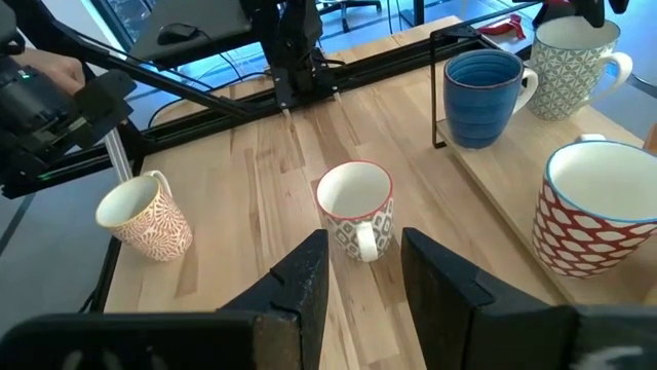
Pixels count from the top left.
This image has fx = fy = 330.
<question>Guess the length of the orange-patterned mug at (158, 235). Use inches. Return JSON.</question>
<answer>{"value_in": 4.6}</answer>
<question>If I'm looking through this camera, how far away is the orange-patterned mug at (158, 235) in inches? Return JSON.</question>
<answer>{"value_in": 17.2}</answer>
